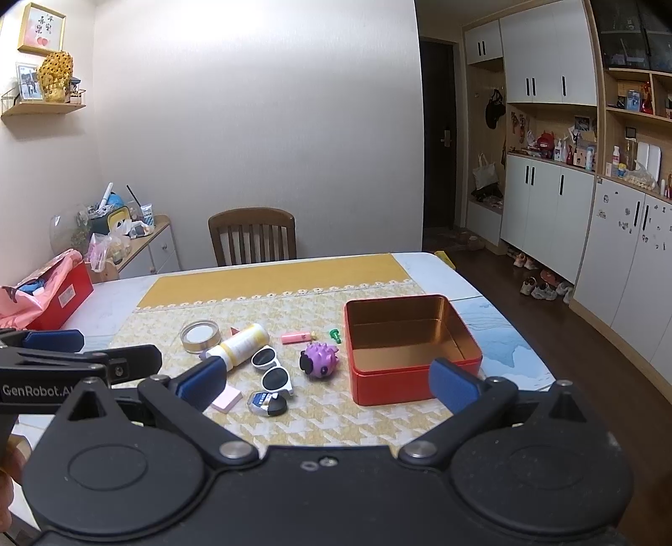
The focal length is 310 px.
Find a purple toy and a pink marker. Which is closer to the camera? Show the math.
Purple toy: at (318, 360), depth ≈ 44.0 cm
Pink marker: at (299, 336), depth ≈ 53.7 cm
Depths: 44.0 < 53.7
Closer to the camera: purple toy
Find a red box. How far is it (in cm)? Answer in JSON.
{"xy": [395, 338], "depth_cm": 53.6}
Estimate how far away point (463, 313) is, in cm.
59.1
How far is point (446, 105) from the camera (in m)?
2.70
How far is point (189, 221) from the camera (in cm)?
140.4
